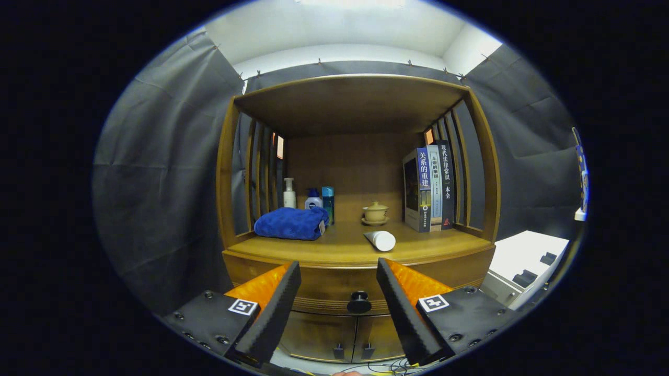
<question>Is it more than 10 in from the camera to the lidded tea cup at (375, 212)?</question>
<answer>Yes.</answer>
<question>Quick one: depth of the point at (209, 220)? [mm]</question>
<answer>717 mm.</answer>
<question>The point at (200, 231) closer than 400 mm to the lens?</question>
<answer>No.</answer>
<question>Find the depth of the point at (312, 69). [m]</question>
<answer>0.837 m.</answer>
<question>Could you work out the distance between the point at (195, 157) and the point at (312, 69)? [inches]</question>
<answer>37.8 in.</answer>
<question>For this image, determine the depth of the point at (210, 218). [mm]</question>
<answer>731 mm.</answer>
